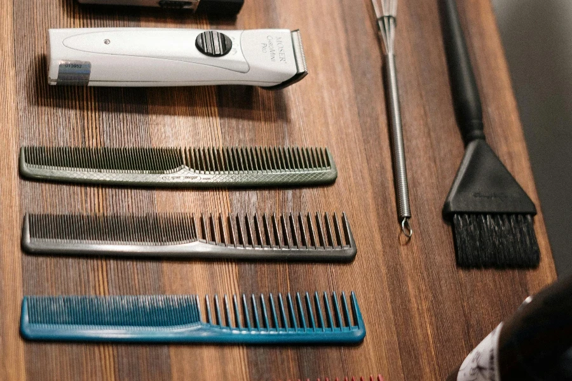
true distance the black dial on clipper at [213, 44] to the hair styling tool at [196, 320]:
16.2 centimeters
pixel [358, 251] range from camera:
60.4 centimeters
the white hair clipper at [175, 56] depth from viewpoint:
59.1 centimeters
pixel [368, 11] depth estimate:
68.3 centimeters
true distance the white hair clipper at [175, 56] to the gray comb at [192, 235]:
10.3 centimeters
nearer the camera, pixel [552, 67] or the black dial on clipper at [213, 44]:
the black dial on clipper at [213, 44]
